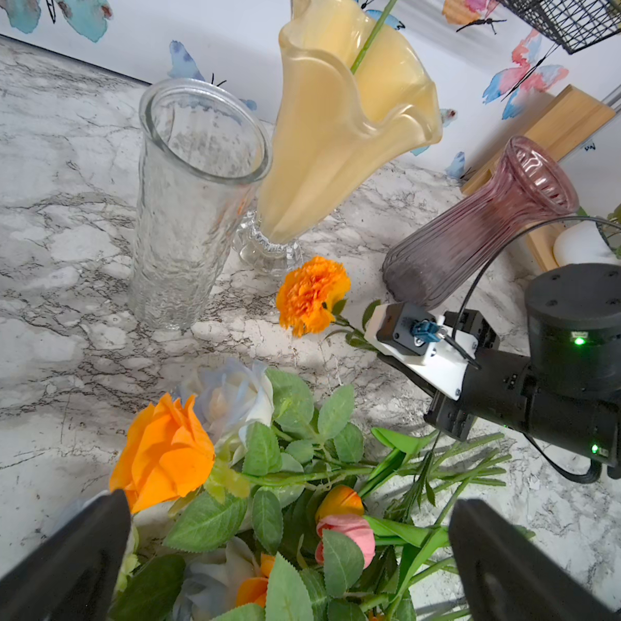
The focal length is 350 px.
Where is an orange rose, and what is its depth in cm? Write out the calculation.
Location: (164, 467)
Edge pixels: (114, 468), (206, 433)
Size in the image = √((206 − 114)² + (468 − 433)²) = 98 px
Physical size ≈ 5.8 cm
Distance from the camera = focal length × physical size ÷ size in the image = 350 × 5.8 ÷ 98 = 20.7 cm
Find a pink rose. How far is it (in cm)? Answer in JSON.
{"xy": [361, 529], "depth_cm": 23.7}
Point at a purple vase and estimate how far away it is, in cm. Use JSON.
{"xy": [430, 264], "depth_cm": 43.1}
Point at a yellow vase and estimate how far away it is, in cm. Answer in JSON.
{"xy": [351, 119], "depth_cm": 23.2}
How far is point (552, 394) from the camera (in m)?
0.22
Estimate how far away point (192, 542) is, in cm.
20.2
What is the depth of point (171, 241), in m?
0.23
